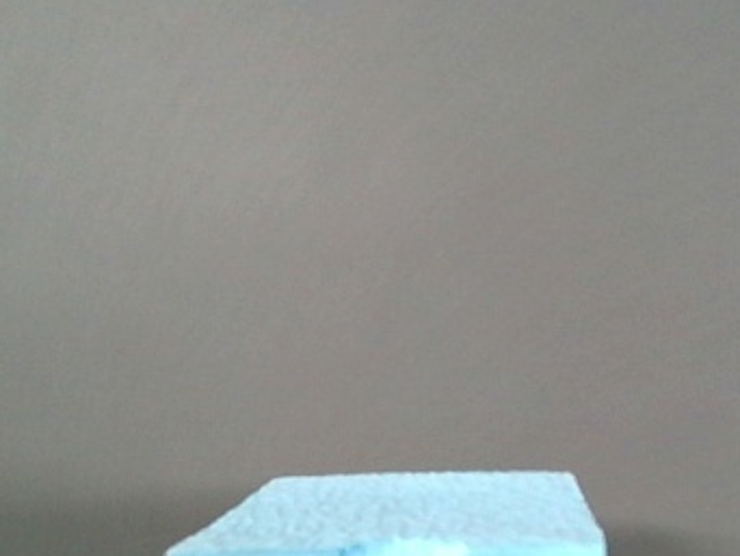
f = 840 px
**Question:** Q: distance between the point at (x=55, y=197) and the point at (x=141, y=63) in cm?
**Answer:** 4.7

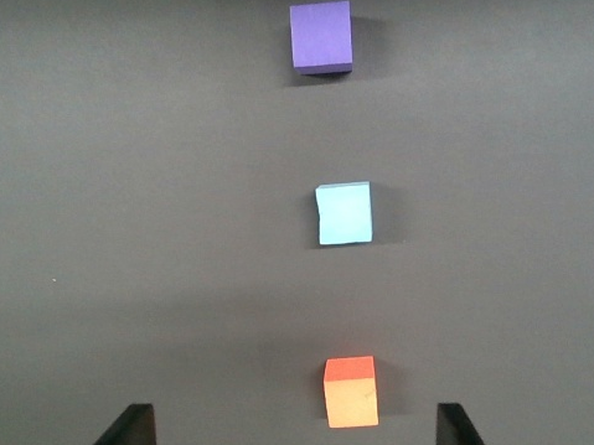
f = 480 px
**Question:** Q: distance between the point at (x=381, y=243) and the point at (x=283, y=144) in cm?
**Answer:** 16.9

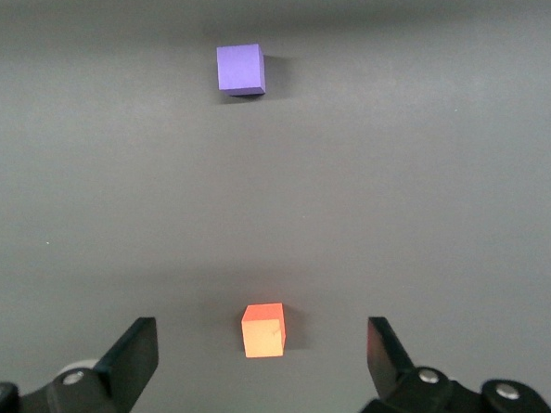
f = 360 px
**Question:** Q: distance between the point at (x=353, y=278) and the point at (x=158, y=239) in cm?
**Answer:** 34.3

